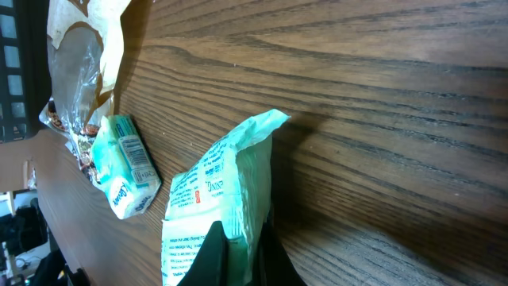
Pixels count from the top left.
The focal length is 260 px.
**Would turning the camera left swing it away from or toward the wipes pack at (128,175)?**
toward

**Should a hand pushing the barcode toward the gripper rest on its right side, camera's view?**
no

**Should the gripper head left in the camera's view if it wants to get sideways closer to the barcode?**
yes

**Seen from the camera, to align the gripper with the wipes pack, should I move the gripper right or left?**
left

